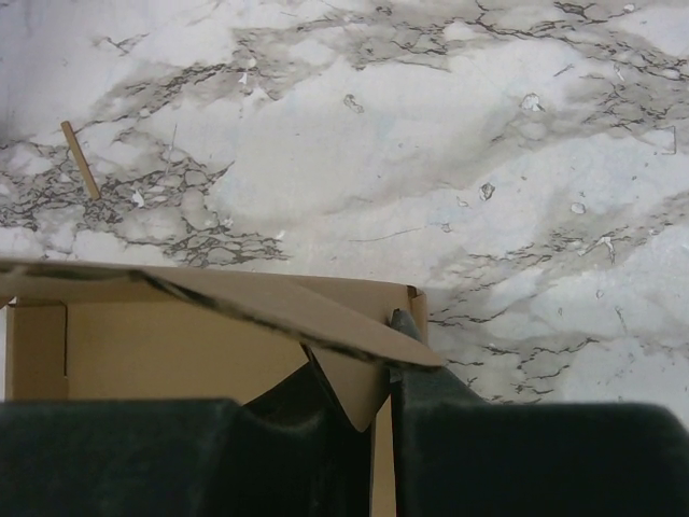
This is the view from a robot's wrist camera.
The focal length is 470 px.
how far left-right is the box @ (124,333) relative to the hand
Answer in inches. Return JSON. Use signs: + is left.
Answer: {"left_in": 5.2}
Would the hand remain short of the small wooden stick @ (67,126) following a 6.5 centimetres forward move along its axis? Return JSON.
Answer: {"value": true}
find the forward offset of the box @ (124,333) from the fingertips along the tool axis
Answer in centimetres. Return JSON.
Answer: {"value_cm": 4.0}
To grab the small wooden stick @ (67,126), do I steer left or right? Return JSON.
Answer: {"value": "left"}
